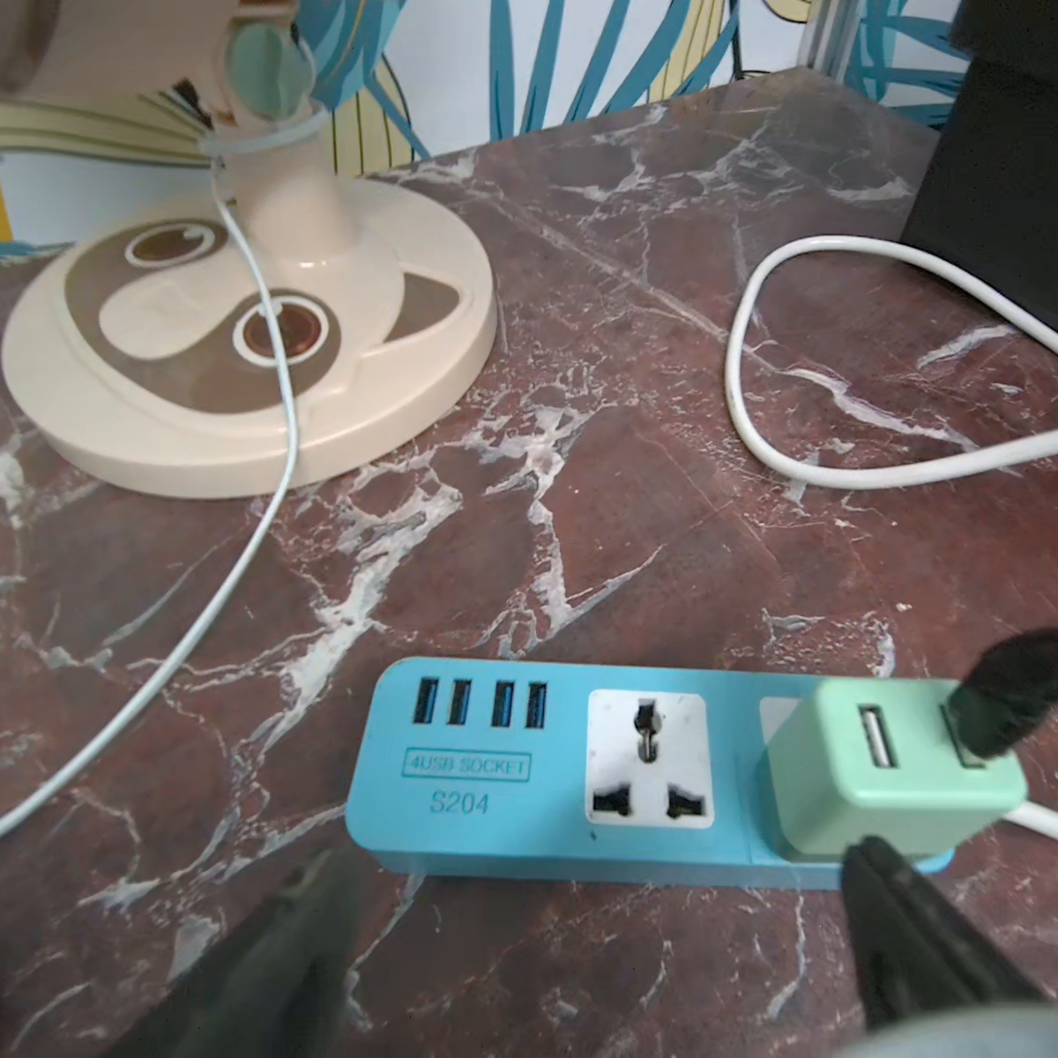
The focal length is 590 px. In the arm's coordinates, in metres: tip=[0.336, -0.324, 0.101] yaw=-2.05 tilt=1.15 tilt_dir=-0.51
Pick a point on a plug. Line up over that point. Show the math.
Plug: pixel (873, 773)
Spot straight below the gripper: (576, 934)
Error right in the image: about 0.054 m
Error up in the image: about 0.017 m
Image right, in the arm's axes = (cos(yaw), sin(yaw)) = (cos(-2.05), sin(-2.05)) = (-0.461, -0.887)
Image up, in the arm's axes = (-sin(yaw), cos(yaw)) = (0.887, -0.461)
Move = error right * image right + error up * image up = 0.054 * (-0.461, -0.887) + 0.017 * (0.887, -0.461) = (-0.010, -0.056) m
Target = tip + move = (0.336, -0.324) + (-0.010, -0.056) = (0.326, -0.380) m
Distance to move = sqrt((-0.010)^2 + (-0.056)^2) = 0.057 m
Already lined up (within 0.02 m)? 0.057 >= 0.02, so no
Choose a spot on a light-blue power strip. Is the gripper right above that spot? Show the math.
Light-blue power strip: pixel (496, 743)
Spot straight below the gripper: (576, 934)
Error right in the image: about -0.024 m
Error up in the image: about 0.038 m
Image right, in the arm's axes = (cos(yaw), sin(yaw)) = (cos(-2.05), sin(-2.05)) = (-0.461, -0.887)
Image up, in the arm's axes = (-sin(yaw), cos(yaw)) = (0.887, -0.461)
Move = error right * image right + error up * image up = -0.024 * (-0.461, -0.887) + 0.038 * (0.887, -0.461) = (0.045, 0.004) m
Target = tip + move = (0.336, -0.324) + (0.045, 0.004) = (0.381, -0.320) m
Distance to move = sqrt(0.045^2 + 0.004^2) = 0.045 m
Lined up (within 0.02 m)? 0.045 >= 0.02, so no
